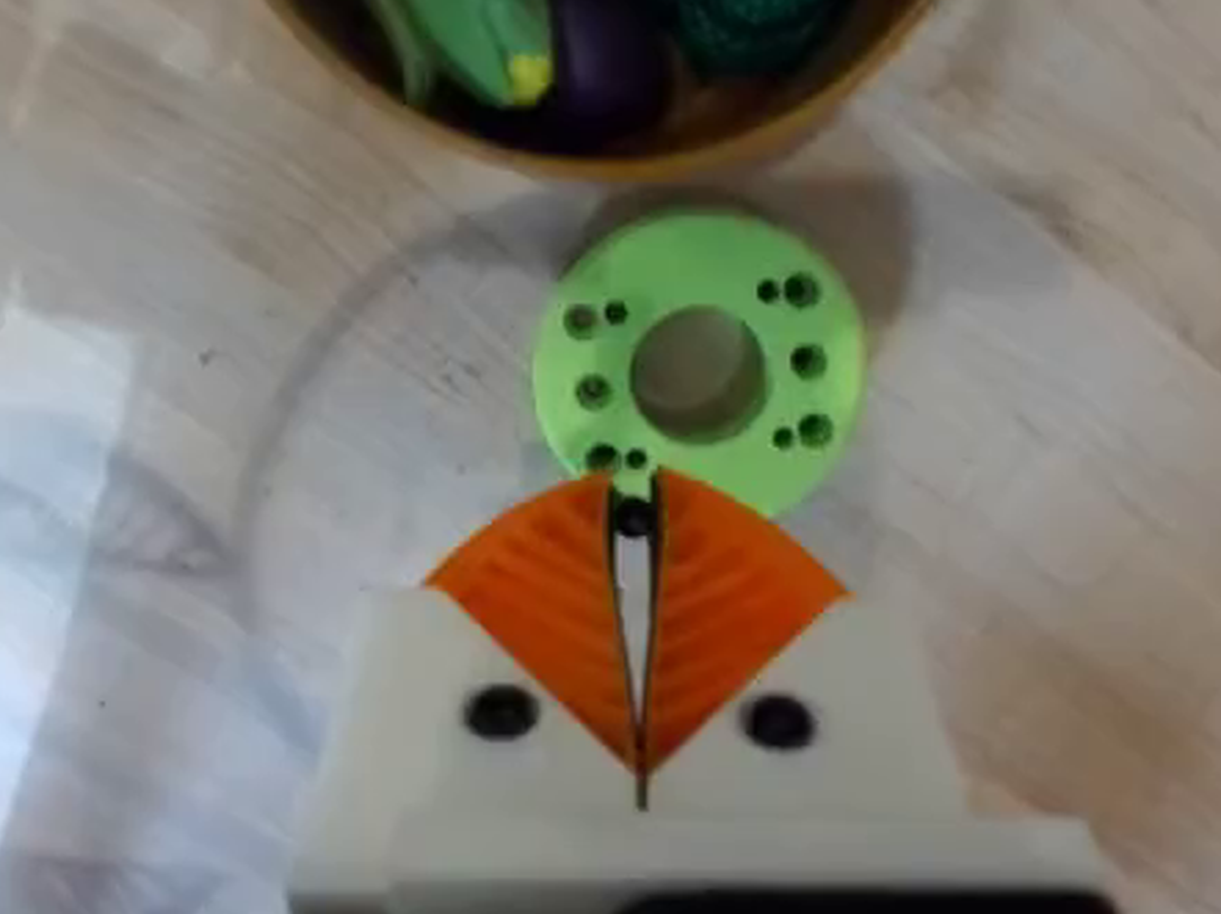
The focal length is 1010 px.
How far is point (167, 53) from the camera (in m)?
0.264
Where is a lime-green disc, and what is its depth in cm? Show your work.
Position in the image: (703, 343)
Endpoints: (543, 331), (863, 381)
Size in the image = sqrt((863 - 543)^2 + (381 - 331)^2) = 324 px
Real size ≈ 8.6 cm
Distance = focal length * real size / size in the image = 1010 * 8.6 / 324 = 26.8 cm
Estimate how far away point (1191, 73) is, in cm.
27.8
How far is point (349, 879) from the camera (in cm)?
11.1
